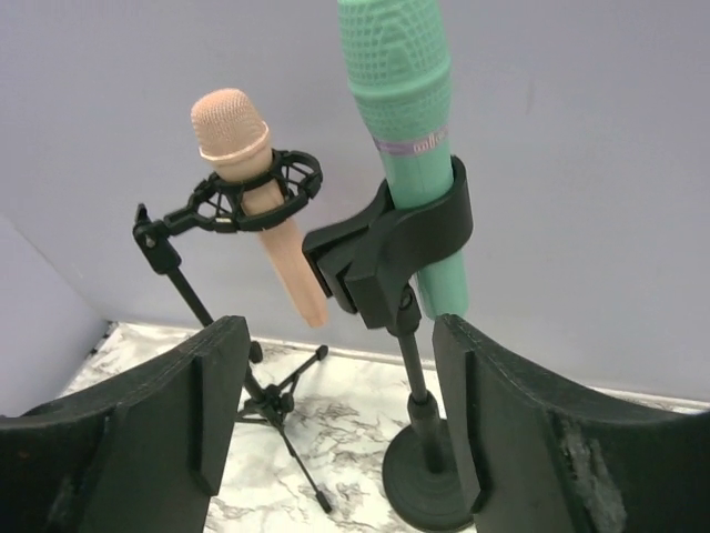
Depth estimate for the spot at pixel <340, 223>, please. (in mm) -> That's 228 mm.
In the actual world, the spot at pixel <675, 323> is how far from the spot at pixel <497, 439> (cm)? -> Approximately 39 cm.
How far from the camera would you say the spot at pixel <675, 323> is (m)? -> 0.38 m or so.
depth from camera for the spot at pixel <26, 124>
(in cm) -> 45 cm or so.
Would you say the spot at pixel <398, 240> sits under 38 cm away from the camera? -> yes
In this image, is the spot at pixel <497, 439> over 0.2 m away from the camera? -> no
